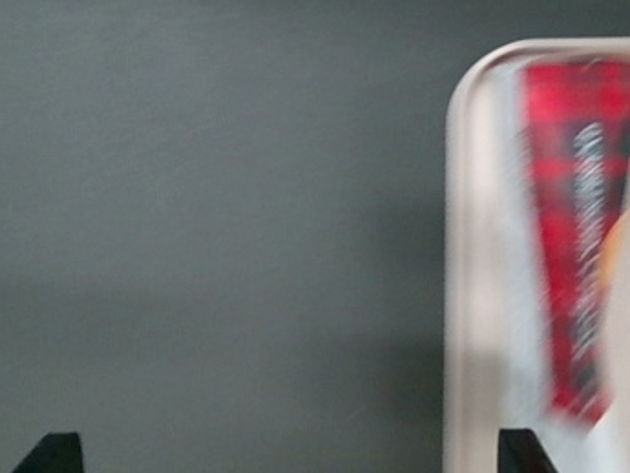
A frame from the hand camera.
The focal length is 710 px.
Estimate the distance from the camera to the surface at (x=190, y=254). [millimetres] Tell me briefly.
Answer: 349mm.
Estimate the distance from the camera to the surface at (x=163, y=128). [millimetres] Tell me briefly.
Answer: 338mm.
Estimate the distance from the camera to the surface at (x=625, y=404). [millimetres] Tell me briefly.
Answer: 338mm.
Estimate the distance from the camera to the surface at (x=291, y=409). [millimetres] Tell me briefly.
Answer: 360mm.
